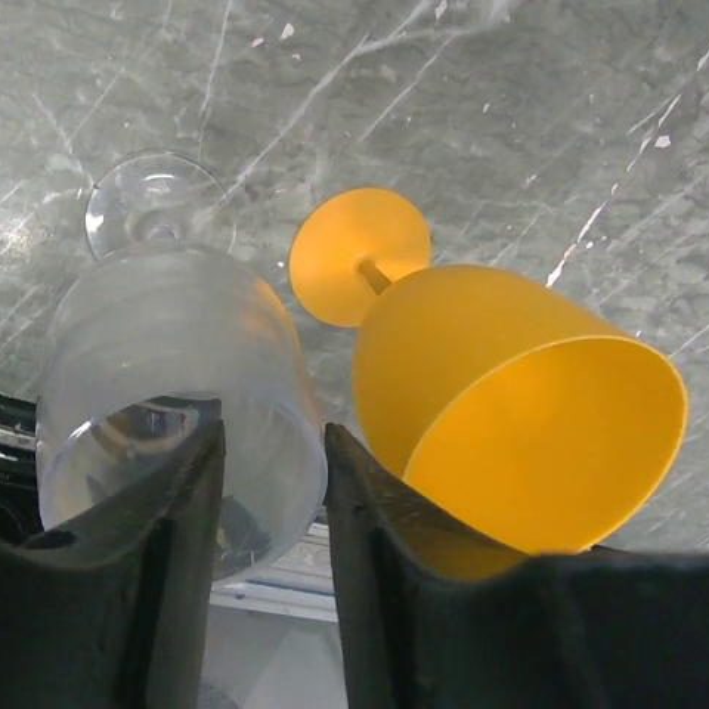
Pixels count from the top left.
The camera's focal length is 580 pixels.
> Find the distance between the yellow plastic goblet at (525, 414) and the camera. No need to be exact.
That's 0.20 m.
